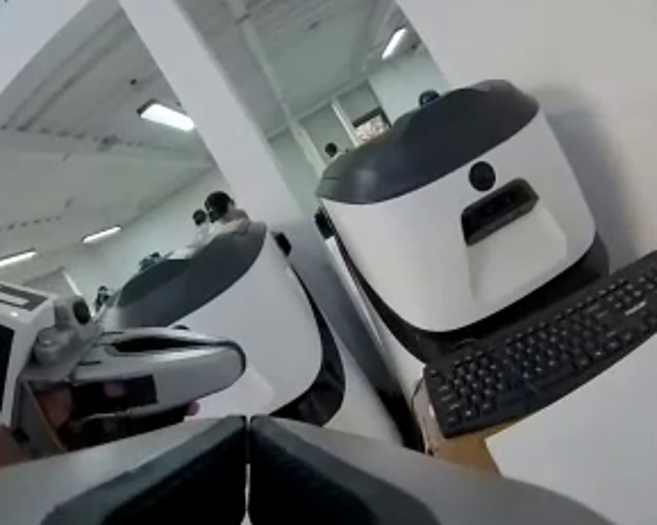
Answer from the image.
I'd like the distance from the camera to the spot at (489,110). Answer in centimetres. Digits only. 61.7
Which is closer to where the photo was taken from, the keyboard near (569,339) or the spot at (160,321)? keyboard near (569,339)
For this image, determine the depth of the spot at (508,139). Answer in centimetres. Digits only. 61.1
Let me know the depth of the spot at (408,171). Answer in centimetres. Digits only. 62.1
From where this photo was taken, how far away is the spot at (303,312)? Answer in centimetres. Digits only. 79.5
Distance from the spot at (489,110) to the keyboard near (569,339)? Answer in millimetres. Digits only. 426
